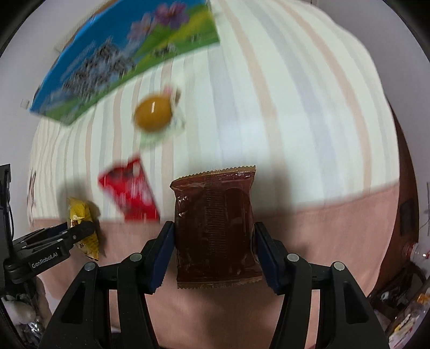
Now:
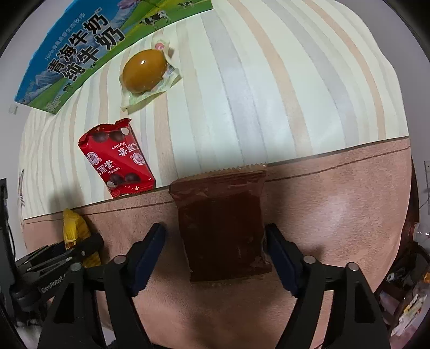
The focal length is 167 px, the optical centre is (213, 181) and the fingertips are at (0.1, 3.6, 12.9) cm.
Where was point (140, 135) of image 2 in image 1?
[149, 171]
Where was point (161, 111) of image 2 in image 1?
[167, 154]
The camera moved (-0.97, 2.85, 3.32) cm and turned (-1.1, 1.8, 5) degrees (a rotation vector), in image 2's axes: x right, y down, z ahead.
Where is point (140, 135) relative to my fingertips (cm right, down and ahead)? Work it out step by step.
Same point in image 1: (149, 171)
Lens distortion: too large to triangulate
Depth ≈ 11.6 cm
Right of the camera ≈ -5.7 cm
Down from the camera ≈ -3.6 cm
From the fingertips = (right, down, depth) − fingertips = (-5.7, -3.6, 11.6) − (0.1, 3.6, 12.9) = (-5.8, -7.2, -1.3) cm
Is that point where the fingertips would close? no
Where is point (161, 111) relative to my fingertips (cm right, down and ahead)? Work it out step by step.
Same point in image 1: (167, 154)
Lens distortion: too large to triangulate
Depth ≈ 11.0 cm
Right of the camera ≈ -3.8 cm
Down from the camera ≈ -5.2 cm
From the fingertips = (right, down, depth) − fingertips = (-3.8, -5.2, 11.0) − (0.1, 3.6, 12.9) = (-3.9, -8.8, -1.9) cm
Is that point where the fingertips would close? no
